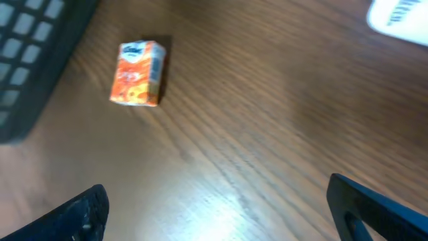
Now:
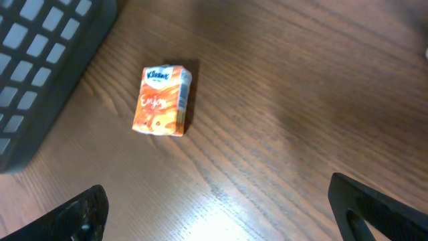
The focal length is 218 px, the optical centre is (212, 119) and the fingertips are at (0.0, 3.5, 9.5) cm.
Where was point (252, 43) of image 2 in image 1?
[219, 17]
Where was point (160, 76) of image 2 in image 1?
[135, 51]
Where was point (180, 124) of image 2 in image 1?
[152, 95]
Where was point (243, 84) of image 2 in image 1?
[210, 57]
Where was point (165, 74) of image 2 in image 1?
[139, 49]
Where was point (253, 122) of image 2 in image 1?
[217, 91]
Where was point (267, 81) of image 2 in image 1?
[230, 53]
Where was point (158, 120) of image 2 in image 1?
[132, 91]
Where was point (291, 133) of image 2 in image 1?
[248, 100]
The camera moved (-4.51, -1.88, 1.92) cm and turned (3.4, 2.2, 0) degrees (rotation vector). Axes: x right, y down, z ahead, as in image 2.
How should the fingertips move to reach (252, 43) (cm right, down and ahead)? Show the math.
Match in image 1: (219, 17)
Lens distortion: small
With the camera's turn undone = (219, 17) rotated by (-3.4, -2.2, 0) degrees = (211, 32)
Parallax in x = 211 - 252 = -41 px
Pixels from centre = 211 - 212 = -1 px
Depth = (focal length * move right - pixels from centre * move ahead) / parallax = (218 * (-4.51) - (-1) * 1.92) / (-41) = (-983.18 - (-1.92)) / (-41) = -981.26 / (-41) = 23.9 cm
Right of the camera = (x - centre x) * depth / focal length = (252 - 212) * 23.9 / 218 = 4.4 cm
Down from the camera = (y - centre y) * depth / focal length = (43 - 119) * 23.9 / 218 = -8.3 cm
From the fingertips = (right, down, depth) - fingertips = (4.4, -8.3, 23.9) - (0.0, 3.5, 9.5) = (4.4, -11.8, 14.4) cm
Between the fingers? no
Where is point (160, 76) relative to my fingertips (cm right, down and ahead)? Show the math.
Match in image 1: (135, 51)
Lens distortion: small
With the camera's turn undone = (135, 51) rotated by (-3.4, -2.2, 0) degrees = (127, 64)
Parallax in x = 127 - 160 = -33 px
Pixels from centre = 127 - 212 = -85 px
Depth = (focal length * move right - pixels from centre * move ahead) / parallax = (218 * (-4.51) - (-85) * 1.92) / (-33) = (-983.18 - (-163.2)) / (-33) = -819.98 / (-33) = 24.8 cm
Right of the camera = (x - centre x) * depth / focal length = (160 - 212) * 24.8 / 218 = -5.9 cm
Down from the camera = (y - centre y) * depth / focal length = (76 - 119) * 24.8 / 218 = -4.9 cm
From the fingertips = (right, down, depth) - fingertips = (-5.9, -4.9, 24.8) - (0.0, 3.5, 9.5) = (-5.9, -8.4, 15.3) cm
Between the fingers? no
